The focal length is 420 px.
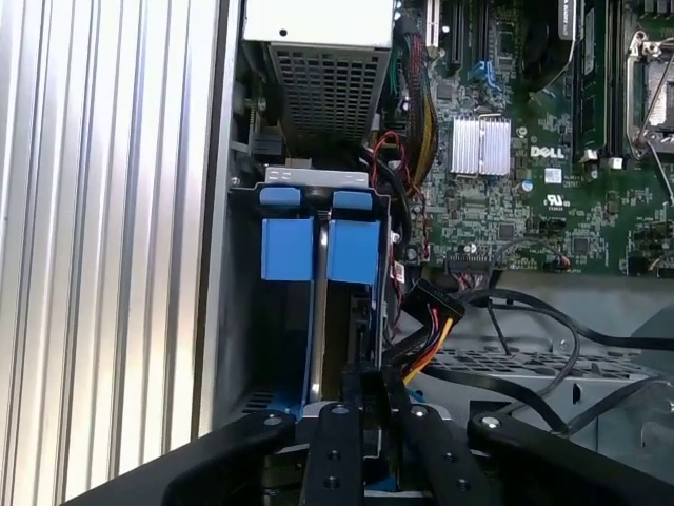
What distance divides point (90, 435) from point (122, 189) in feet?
0.64

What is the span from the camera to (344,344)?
181mm

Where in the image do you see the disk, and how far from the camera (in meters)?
(318,317), 0.182 meters

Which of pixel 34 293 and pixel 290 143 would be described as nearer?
pixel 290 143

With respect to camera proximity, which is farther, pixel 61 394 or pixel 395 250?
pixel 61 394

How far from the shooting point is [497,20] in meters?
0.33

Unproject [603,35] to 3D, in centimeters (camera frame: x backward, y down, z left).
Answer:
(-30.8, -16.7, -20.0)

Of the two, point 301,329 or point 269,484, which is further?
point 301,329

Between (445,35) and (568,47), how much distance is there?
0.320 ft

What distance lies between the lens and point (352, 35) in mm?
174

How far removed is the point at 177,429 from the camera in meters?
0.32

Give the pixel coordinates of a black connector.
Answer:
[434,304]

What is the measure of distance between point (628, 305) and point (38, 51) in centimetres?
52.2

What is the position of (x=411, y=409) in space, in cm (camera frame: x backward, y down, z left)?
(-11.2, 4.1, -2.0)

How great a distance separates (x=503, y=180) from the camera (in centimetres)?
32.2

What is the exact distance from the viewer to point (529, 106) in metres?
0.33

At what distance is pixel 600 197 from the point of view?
325 mm

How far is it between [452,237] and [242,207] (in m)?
0.19

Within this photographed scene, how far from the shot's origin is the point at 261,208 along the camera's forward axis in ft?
0.59
